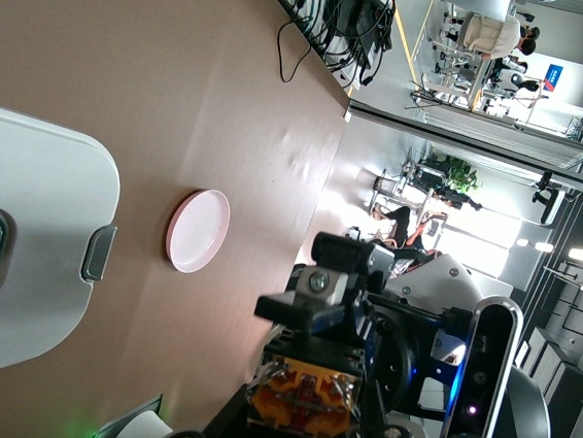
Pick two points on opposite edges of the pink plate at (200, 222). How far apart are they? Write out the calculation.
Actual size ~ 18.3 cm
Edge pixels: (178, 269), (217, 190)
Apparent size = sqrt((217 - 178)**2 + (269 - 190)**2) = 88 px
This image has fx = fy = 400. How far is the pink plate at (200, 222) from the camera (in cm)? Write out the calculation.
Distance from the camera = focal length * actual size / apparent size = 400 * 18.3 / 88 = 83.2 cm
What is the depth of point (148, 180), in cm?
67.6
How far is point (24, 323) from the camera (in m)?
0.382
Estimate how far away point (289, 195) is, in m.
1.244
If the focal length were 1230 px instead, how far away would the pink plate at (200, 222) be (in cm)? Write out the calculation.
Distance from the camera = focal length * actual size / apparent size = 1230 * 18.3 / 88 = 255.8 cm
